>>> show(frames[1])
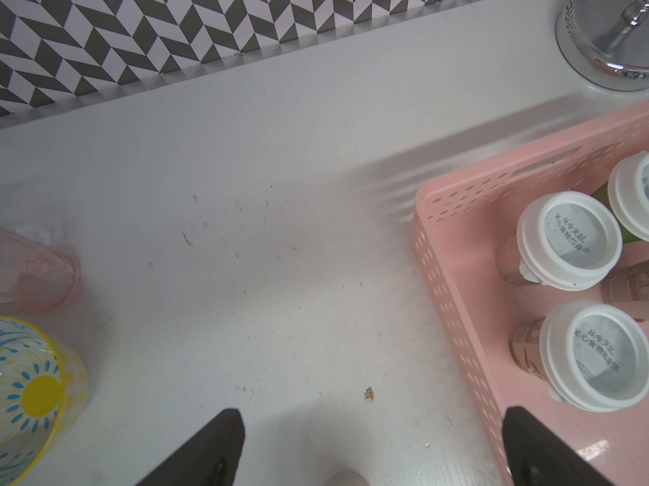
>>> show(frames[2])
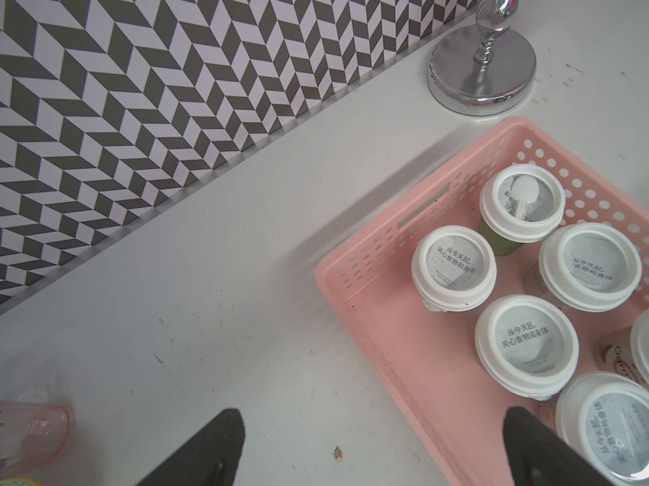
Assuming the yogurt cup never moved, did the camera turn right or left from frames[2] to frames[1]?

Left

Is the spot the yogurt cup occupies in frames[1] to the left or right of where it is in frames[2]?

Right

